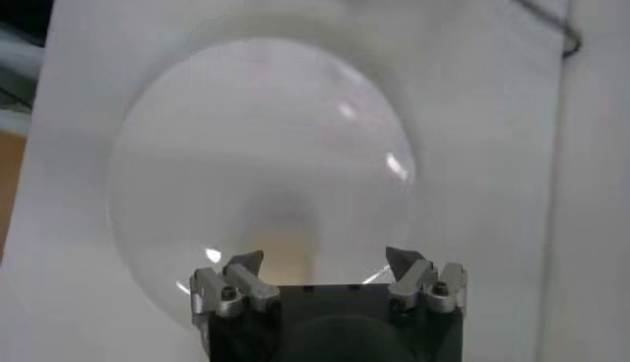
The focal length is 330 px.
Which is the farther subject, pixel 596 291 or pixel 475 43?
pixel 475 43

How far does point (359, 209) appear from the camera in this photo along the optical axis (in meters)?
0.364

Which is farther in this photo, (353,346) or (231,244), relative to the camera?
(231,244)

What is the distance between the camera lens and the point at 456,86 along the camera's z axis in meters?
0.391

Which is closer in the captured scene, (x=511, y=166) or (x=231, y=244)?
(x=231, y=244)

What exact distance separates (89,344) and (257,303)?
0.955ft

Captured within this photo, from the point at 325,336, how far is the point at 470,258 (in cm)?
31.6

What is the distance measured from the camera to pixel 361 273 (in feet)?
1.186

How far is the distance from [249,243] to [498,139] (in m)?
0.320

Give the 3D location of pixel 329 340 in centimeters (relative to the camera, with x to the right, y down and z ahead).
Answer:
(0.4, 5.8, 12.1)

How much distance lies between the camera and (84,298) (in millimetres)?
326

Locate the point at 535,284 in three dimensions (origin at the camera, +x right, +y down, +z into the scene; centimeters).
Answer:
(26.3, 12.1, 39.4)

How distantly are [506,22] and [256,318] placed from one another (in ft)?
1.485

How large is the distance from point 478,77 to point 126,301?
47.0cm

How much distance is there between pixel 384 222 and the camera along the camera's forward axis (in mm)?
366

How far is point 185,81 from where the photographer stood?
33.0 centimetres

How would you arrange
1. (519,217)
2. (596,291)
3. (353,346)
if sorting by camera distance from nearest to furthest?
1. (353,346)
2. (596,291)
3. (519,217)

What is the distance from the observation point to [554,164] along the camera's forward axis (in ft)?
1.327

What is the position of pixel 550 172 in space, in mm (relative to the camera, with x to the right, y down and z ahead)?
(289, -15, 403)

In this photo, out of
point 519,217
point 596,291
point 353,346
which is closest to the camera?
point 353,346

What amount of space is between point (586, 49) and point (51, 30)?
608 millimetres

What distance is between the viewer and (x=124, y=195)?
320 millimetres

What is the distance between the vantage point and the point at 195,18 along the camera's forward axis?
35.4 cm
